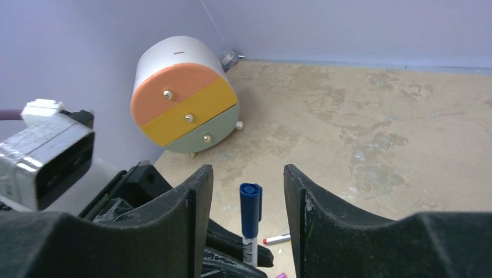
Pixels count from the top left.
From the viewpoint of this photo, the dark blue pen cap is 14.1 centimeters away.
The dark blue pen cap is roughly 1.2 centimeters across.
